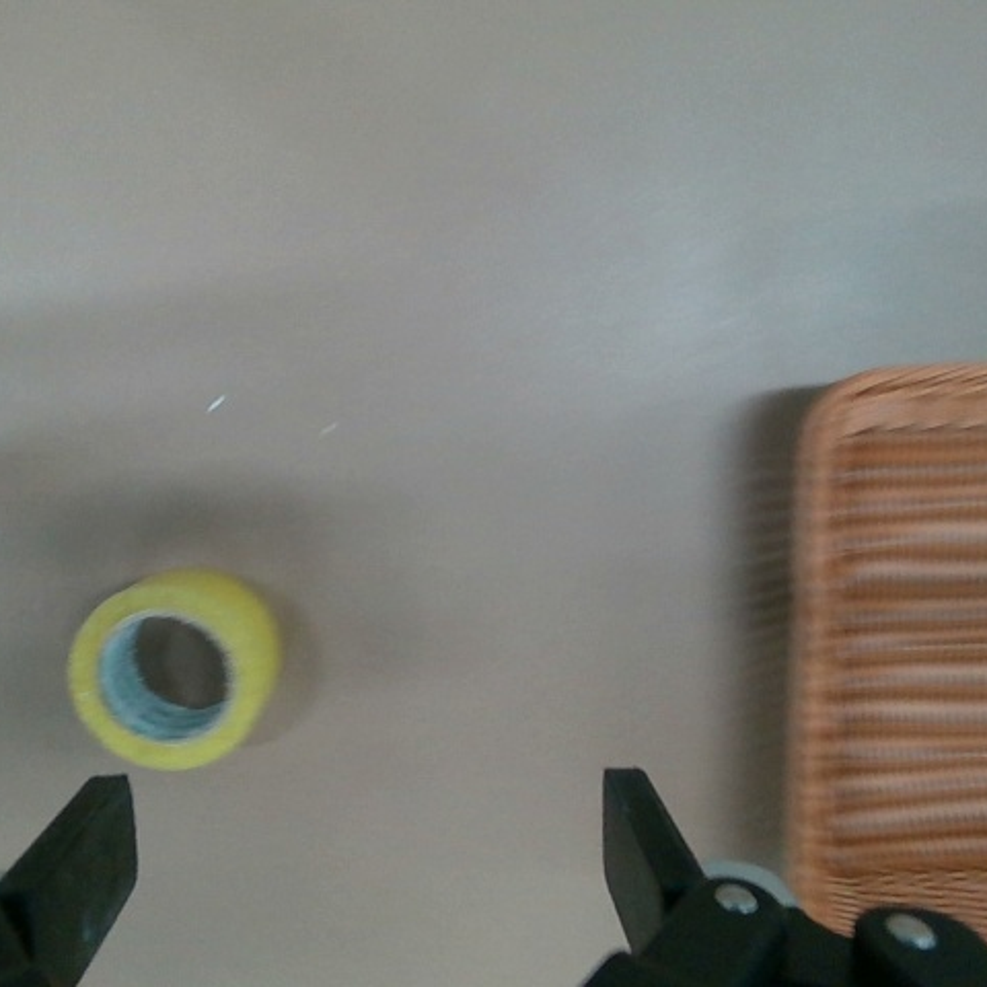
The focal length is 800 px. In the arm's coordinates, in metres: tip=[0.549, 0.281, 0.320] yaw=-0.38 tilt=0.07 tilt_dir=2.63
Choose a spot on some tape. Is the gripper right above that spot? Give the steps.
Tape: pixel (163, 735)
Spot straight below the gripper: (432, 543)
Gap right in the image ≈ -0.146 m
Gap up in the image ≈ -0.096 m
Image right, in the arm's axes = (cos(yaw), sin(yaw)) = (cos(-0.38), sin(-0.38)) = (0.929, -0.371)
Image up, in the arm's axes = (-sin(yaw), cos(yaw)) = (0.371, 0.929)
Move = gap right × image right + gap up × image up = -0.146 × (0.929, -0.371) + (-0.096) × (0.371, 0.929) = (-0.171, -0.035) m
New position = tip + move = (0.549, 0.281) + (-0.171, -0.035) = (0.378, 0.246) m
Length of the move = √((-0.171)² + (-0.035)²) = 0.175 m
Lined up (within 0.02 m)? 0.175 ≥ 0.02, so no
